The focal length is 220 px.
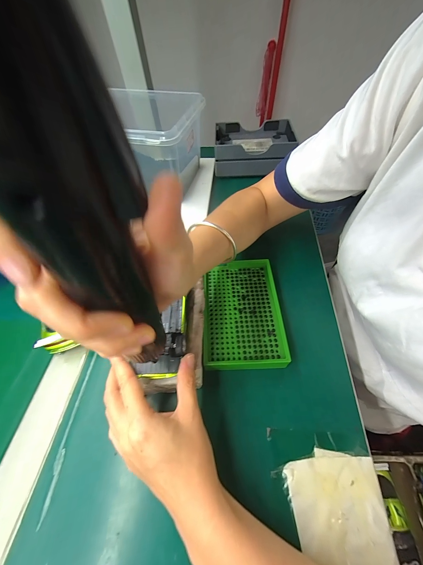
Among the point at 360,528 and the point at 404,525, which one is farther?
the point at 404,525

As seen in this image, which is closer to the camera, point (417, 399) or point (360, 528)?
point (360, 528)

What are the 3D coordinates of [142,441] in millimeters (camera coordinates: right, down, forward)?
(-51, 117, 163)

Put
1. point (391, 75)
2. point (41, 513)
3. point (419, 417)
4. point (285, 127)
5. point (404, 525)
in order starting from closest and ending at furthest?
point (391, 75)
point (41, 513)
point (419, 417)
point (404, 525)
point (285, 127)

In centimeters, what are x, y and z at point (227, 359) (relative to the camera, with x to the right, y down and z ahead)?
(1.7, 8.4, 24.2)

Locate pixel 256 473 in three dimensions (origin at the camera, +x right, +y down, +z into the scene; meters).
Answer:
(0.040, 0.167, 0.194)

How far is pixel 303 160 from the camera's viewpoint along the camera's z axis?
0.235 m

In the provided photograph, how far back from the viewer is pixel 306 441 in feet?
0.680

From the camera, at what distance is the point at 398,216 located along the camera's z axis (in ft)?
0.630

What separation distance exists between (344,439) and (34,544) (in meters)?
0.276

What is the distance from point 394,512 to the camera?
321mm

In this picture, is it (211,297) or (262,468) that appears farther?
(211,297)

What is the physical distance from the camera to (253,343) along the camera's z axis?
0.249m

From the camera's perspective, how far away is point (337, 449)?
0.667 feet

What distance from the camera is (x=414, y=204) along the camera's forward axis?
179 millimetres

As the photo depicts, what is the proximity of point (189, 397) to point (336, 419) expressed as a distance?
149 mm

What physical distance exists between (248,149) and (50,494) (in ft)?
1.809

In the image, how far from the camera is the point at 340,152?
0.206 m

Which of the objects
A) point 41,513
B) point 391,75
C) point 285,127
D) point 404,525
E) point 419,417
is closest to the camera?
point 391,75

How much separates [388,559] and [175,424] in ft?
0.610

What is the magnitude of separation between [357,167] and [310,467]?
0.277 metres

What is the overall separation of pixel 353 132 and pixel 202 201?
26.7cm

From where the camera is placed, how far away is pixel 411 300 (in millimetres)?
199
